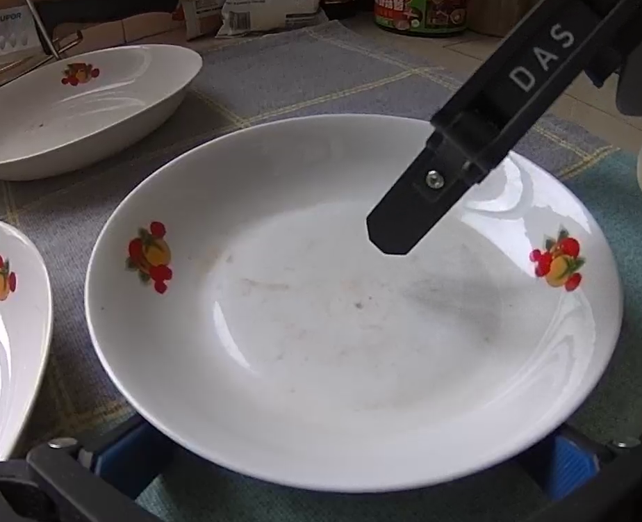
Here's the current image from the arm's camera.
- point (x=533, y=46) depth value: 10.8 centimetres
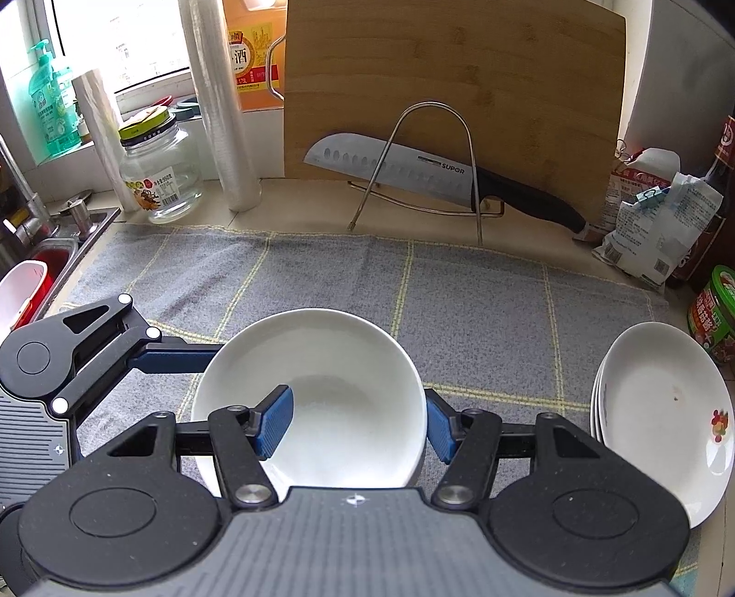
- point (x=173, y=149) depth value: 35.6 centimetres
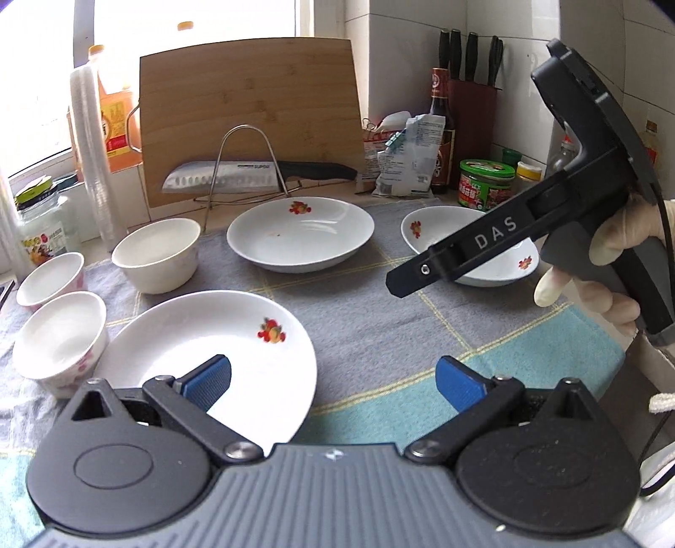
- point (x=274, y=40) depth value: 37.6 centimetres
